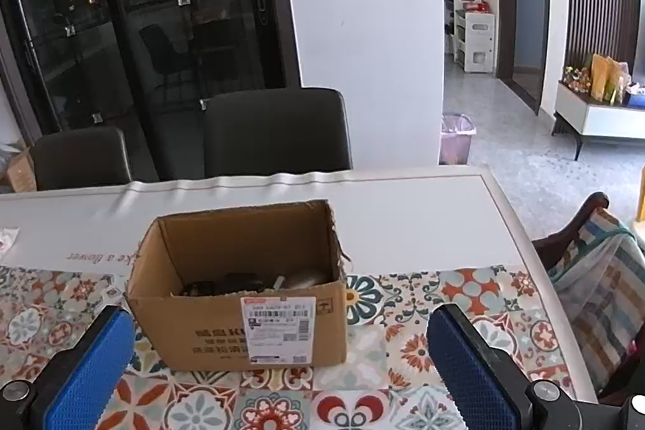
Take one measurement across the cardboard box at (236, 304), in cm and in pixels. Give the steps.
Physical size ≈ 20.6 cm
Edges: (228, 209), (243, 370)
Size in pixels = √((243 - 228)² + (370 - 209)²) = 162 px
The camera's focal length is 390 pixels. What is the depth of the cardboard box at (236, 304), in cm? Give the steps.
Distance from the camera = focal length × physical size / size in pixels = 390 × 20.6 / 162 = 49.6 cm
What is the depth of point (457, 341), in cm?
9.7
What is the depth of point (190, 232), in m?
0.519
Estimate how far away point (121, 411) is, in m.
0.430
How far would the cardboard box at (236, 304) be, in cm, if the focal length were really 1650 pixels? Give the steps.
Distance from the camera = focal length × physical size / size in pixels = 1650 × 20.6 / 162 = 209.8 cm
